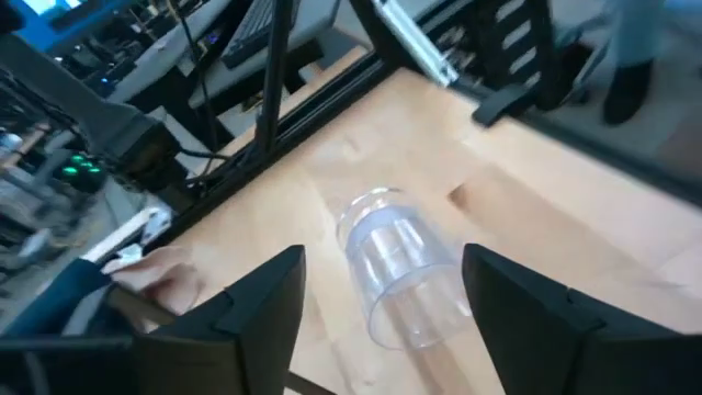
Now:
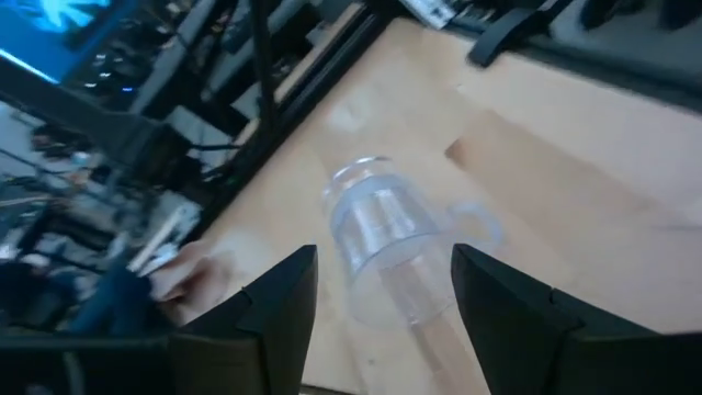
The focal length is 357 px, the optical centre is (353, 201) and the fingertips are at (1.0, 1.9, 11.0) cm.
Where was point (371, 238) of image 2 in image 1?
[391, 264]
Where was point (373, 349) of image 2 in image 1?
[370, 372]
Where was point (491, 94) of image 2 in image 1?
[495, 151]
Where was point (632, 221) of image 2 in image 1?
[616, 275]
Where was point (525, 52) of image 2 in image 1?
[526, 121]
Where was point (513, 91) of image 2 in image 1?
[514, 152]
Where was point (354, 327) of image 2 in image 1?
[350, 349]
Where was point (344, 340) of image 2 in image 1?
[338, 362]
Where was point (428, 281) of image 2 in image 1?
[429, 307]
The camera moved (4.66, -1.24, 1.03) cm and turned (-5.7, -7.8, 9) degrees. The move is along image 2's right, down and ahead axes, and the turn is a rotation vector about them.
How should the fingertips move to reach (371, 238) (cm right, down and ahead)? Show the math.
In image 1: (391, 264)
Lens distortion: small
Corrected for the turn = (391, 264) rotated by (5.7, 7.8, -9) degrees = (447, 218)
Shift in x = 447 - 371 = 76 px
Pixels from centre = 447 - 353 = 94 px
Depth = (focal length * move right - pixels from centre * move ahead) / shift = (357 * 4.66 - 94 * 1.03) / 76 = (1663.62 - 96.82) / 76 = 1566.8 / 76 = 20.6 cm
Right of the camera = (x - centre x) * depth / focal length = (371 - 353) * 20.6 / 357 = 1.0 cm
Down from the camera = (y - centre y) * depth / focal length = (238 - 201) * 20.6 / 357 = 2.1 cm
Offset = (right, down, depth) - fingertips = (1.0, 2.1, 20.6) - (1.0, 1.9, 11.0) = (0.0, 0.2, 9.6) cm
If I closed now, would that point be between the fingertips? no
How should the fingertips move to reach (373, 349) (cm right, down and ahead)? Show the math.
In image 1: (370, 372)
Lens distortion: small
Corrected for the turn = (370, 372) rotated by (5.7, 7.8, -9) degrees = (441, 325)
Shift in x = 441 - 373 = 68 px
Pixels from centre = 441 - 353 = 88 px
Depth = (focal length * move right - pixels from centre * move ahead) / shift = (357 * 4.66 - 88 * 1.03) / 68 = (1663.62 - 90.64) / 68 = 1572.98 / 68 = 23.1 cm
Right of the camera = (x - centre x) * depth / focal length = (373 - 353) * 23.1 / 357 = 1.3 cm
Down from the camera = (y - centre y) * depth / focal length = (349 - 201) * 23.1 / 357 = 9.6 cm
Offset = (right, down, depth) - fingertips = (1.3, 9.6, 23.1) - (1.0, 1.9, 11.0) = (0.3, 7.7, 12.1) cm
If I closed now, would that point be between the fingertips? no
